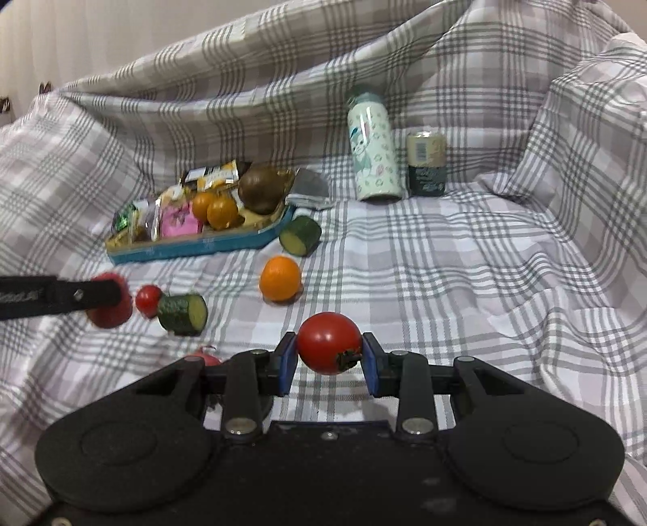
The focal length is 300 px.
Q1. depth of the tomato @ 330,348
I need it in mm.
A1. about 130mm

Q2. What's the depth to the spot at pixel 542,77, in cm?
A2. about 29.2cm

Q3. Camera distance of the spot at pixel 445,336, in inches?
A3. about 8.6in

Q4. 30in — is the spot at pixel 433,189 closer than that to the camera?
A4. yes

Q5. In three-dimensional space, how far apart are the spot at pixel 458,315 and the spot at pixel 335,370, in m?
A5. about 0.139m

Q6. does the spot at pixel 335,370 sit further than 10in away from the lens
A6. no

